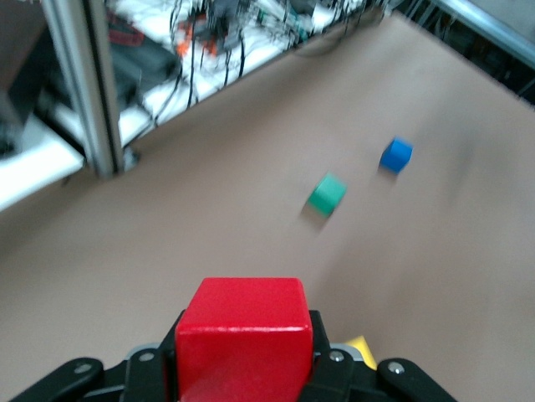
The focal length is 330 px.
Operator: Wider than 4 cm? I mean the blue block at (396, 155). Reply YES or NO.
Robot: YES.
